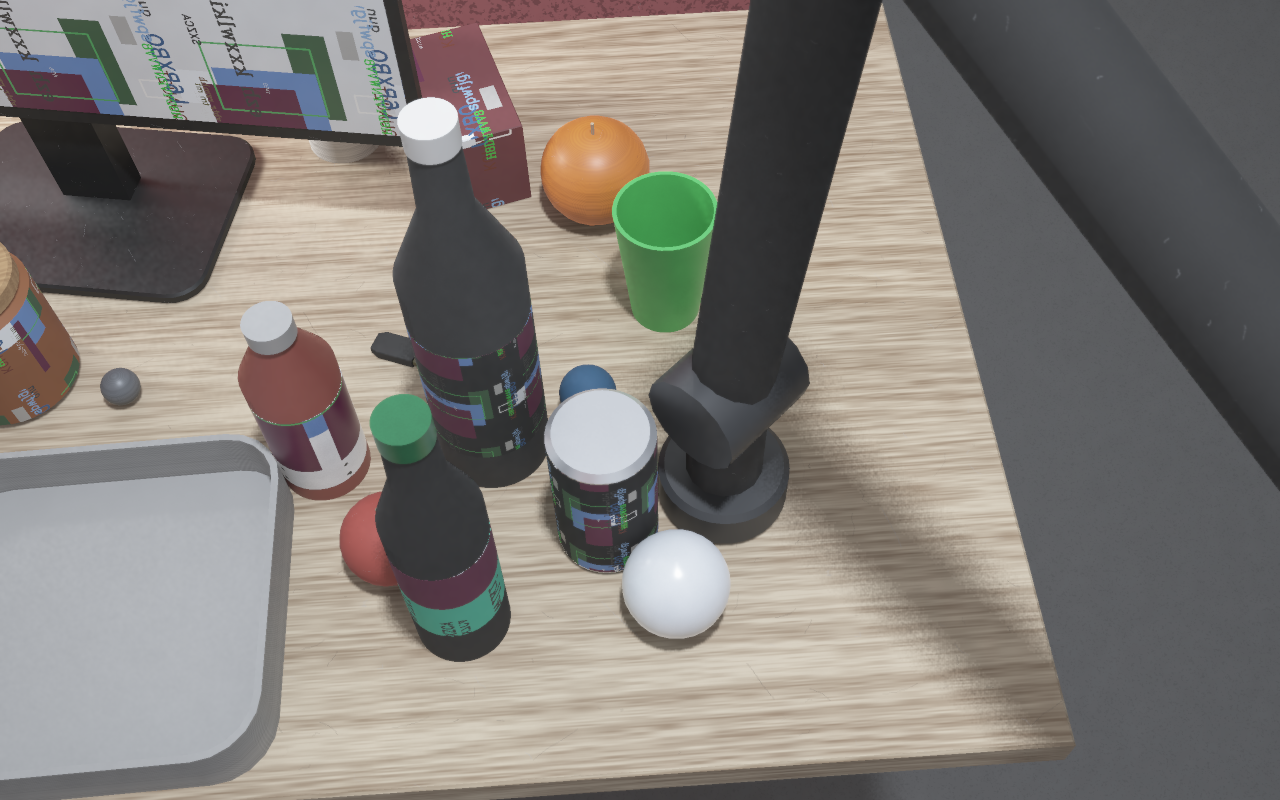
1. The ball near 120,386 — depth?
~88cm
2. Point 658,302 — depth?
~89cm
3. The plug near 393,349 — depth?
~91cm
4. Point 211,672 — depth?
~79cm
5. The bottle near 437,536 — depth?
~67cm
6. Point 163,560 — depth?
~83cm
